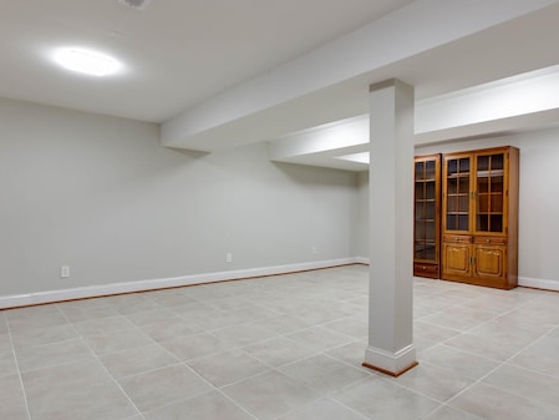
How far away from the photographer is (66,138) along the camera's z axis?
434cm

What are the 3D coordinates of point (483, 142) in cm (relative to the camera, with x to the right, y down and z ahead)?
(327, -108, 592)

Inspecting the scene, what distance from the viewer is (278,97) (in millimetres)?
3154

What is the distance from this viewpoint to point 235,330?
339 cm

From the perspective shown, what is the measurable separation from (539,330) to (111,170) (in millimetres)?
5160

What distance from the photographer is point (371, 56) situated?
95.6 inches

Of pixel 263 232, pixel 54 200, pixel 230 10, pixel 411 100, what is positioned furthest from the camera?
pixel 263 232

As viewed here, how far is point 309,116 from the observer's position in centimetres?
361

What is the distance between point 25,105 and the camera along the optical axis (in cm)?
406

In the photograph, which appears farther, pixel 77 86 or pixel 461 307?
pixel 461 307

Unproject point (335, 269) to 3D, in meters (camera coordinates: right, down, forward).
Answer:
(1.09, 1.18, 7.10)

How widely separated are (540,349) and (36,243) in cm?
521

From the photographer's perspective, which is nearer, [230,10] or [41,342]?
[230,10]

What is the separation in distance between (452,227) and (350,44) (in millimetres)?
4369

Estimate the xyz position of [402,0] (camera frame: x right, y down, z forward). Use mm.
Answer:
(732, -1248, 2183)

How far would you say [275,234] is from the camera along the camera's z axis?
652cm

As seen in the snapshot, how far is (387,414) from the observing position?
2025mm

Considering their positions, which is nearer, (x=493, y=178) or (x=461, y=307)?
(x=461, y=307)

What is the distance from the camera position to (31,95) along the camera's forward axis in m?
3.85

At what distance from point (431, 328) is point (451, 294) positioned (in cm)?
167

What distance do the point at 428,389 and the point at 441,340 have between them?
100cm

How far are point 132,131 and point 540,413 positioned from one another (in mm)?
5022

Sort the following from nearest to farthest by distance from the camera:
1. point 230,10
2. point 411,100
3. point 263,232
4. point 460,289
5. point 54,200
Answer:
point 230,10
point 411,100
point 54,200
point 460,289
point 263,232
